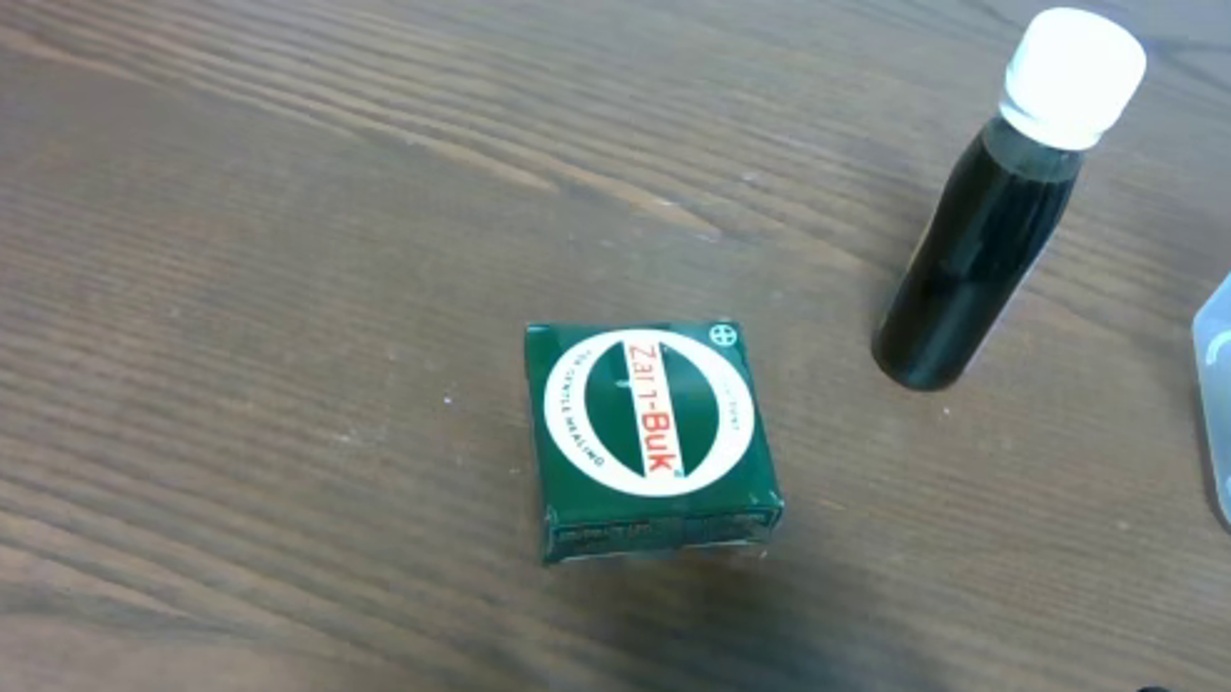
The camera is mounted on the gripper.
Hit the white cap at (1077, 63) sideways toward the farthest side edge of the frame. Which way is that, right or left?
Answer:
left
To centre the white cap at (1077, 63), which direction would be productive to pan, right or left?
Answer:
right
